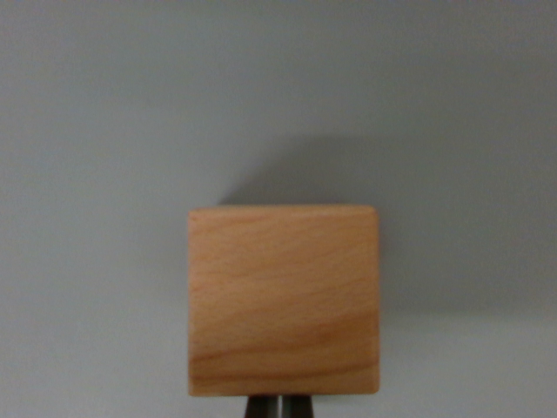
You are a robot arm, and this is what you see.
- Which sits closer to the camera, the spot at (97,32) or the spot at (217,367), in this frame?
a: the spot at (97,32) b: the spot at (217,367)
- b
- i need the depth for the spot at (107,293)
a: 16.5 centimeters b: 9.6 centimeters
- a
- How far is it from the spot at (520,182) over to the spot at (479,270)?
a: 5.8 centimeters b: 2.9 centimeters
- b
